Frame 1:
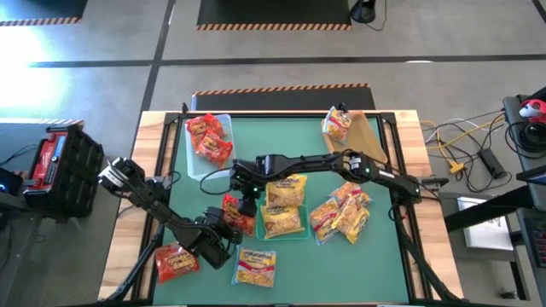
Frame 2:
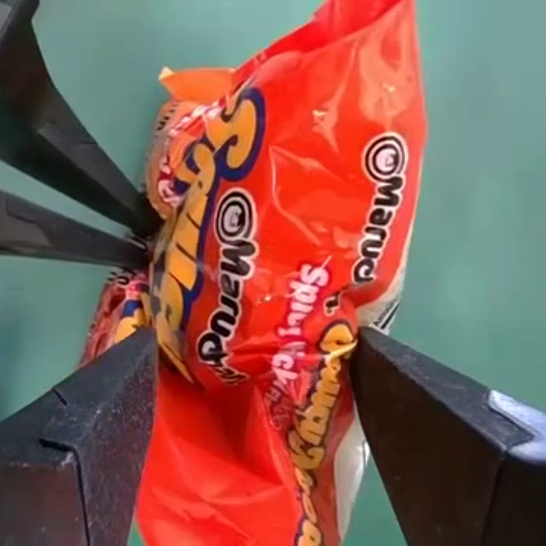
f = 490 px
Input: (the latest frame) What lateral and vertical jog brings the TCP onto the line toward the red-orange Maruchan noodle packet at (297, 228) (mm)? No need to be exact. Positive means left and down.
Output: (-5, -30)
